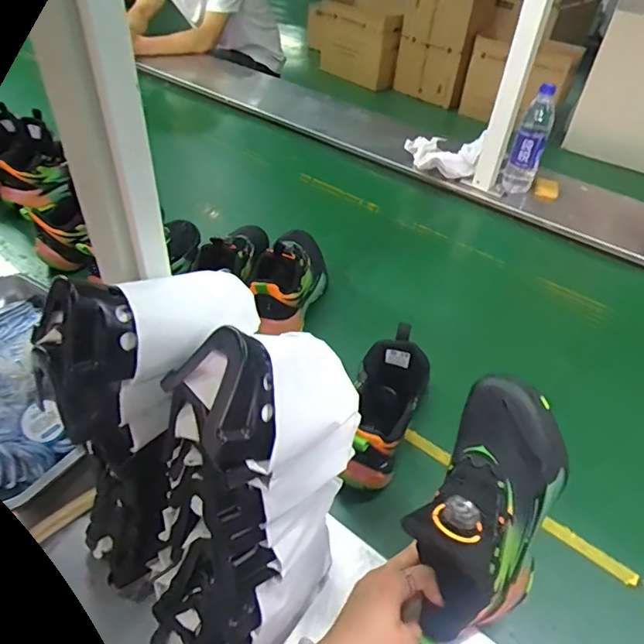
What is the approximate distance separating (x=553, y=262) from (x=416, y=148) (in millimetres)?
397

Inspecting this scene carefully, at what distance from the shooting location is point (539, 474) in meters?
0.45

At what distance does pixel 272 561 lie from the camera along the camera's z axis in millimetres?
385

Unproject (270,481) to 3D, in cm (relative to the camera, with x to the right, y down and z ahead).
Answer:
(-3.5, 10.8, 34.4)

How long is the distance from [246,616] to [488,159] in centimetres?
101.5

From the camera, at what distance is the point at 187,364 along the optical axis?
32.5cm

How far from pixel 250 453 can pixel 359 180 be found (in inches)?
41.62

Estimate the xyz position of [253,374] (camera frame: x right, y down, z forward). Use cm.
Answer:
(-4.3, 3.3, 32.0)

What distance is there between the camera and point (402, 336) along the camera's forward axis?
0.58 metres

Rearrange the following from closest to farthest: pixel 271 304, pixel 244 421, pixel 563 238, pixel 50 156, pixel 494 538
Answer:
pixel 244 421, pixel 494 538, pixel 271 304, pixel 50 156, pixel 563 238

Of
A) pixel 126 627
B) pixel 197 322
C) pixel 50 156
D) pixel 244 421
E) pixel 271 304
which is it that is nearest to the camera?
pixel 244 421

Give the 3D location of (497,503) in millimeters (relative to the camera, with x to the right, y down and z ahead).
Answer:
(151, 156, 437)

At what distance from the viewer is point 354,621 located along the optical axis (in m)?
0.42

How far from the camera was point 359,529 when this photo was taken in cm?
58.7

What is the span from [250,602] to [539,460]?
27.2 centimetres

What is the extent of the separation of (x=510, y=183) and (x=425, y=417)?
561 millimetres

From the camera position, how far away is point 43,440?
20.80 inches

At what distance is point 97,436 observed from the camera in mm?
355

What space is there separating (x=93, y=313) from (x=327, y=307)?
55.0 cm

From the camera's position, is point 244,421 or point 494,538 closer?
point 244,421

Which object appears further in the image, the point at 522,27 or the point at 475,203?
the point at 475,203

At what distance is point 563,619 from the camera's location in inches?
20.18

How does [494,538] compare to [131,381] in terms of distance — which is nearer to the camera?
[131,381]
